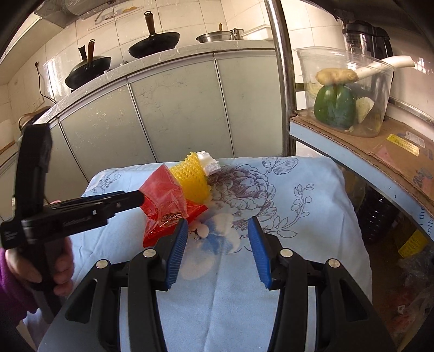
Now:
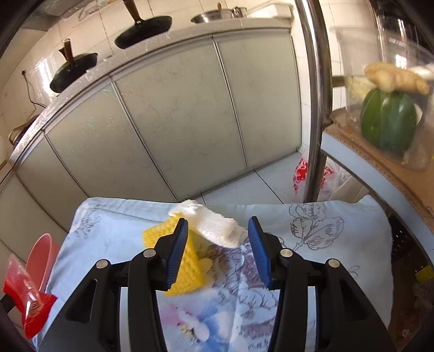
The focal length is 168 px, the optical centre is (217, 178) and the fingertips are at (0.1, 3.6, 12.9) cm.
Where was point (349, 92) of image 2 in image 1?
[309, 93]
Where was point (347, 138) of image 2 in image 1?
[305, 121]
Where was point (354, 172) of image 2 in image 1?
[311, 145]
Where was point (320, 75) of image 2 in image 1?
[286, 83]
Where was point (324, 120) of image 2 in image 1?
[290, 113]
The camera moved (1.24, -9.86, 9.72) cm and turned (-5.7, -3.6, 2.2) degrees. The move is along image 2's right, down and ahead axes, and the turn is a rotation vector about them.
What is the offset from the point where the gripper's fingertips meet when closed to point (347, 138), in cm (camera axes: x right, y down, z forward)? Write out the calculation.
Same point in image 1: (305, 121)
Lens distortion: too large to triangulate
Depth by eye ≈ 18.3 cm
Right of the camera ≈ 18.9 cm
Down from the camera ≈ -5.9 cm
Offset = (right, down, depth) − fingertips = (18.9, -5.9, 18.3) − (0.1, 3.6, 12.9) = (18.8, -9.5, 5.4) cm
Between the fingers? no
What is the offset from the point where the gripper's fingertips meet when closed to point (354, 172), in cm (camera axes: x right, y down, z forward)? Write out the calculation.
Same point in image 1: (311, 145)
Lens distortion: too large to triangulate
Depth by eye ≈ 19.0 cm
Right of the camera ≈ 20.8 cm
Down from the camera ≈ -1.0 cm
Offset = (right, down, depth) − fingertips = (20.8, -1.0, 19.0) − (0.1, 3.6, 12.9) = (20.7, -4.6, 6.1) cm
Between the fingers? no
